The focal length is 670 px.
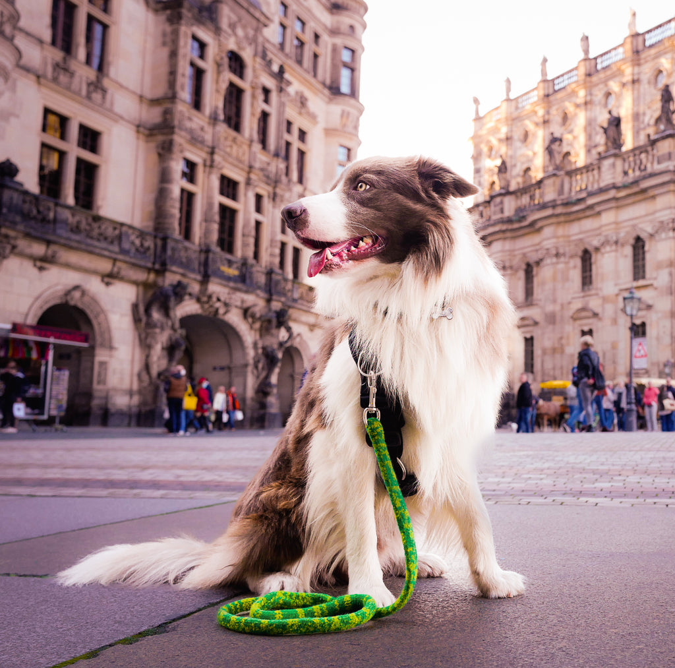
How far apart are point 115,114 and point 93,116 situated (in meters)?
0.98

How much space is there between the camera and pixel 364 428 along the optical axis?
2232 mm

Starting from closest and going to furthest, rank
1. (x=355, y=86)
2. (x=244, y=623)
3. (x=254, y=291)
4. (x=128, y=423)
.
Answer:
(x=244, y=623) < (x=128, y=423) < (x=254, y=291) < (x=355, y=86)

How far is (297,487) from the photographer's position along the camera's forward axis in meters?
2.38

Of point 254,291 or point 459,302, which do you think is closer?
point 459,302

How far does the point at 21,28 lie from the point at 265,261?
525 inches

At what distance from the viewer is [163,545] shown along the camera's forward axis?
2.81 m

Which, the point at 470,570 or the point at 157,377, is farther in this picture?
the point at 157,377

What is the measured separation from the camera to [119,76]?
77.3 feet

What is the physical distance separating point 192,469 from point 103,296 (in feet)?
49.4

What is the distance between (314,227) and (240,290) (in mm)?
25639

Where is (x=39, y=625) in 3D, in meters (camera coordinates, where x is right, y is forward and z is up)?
(-0.88, 2.00, -0.86)

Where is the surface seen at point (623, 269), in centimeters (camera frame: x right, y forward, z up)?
(1558, 3678, 352)

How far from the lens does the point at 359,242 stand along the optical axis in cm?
238

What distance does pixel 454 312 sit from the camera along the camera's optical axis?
230cm

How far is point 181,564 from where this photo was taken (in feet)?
8.77

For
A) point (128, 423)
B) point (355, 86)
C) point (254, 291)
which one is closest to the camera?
point (128, 423)

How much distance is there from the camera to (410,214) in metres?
2.41

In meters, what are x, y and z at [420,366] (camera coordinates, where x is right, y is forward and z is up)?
(0.27, 2.22, -0.11)

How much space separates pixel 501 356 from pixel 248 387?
87.0 feet

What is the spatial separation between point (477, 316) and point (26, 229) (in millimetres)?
19124

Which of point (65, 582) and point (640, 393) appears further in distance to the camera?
point (640, 393)

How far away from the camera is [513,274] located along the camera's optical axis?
43562 mm
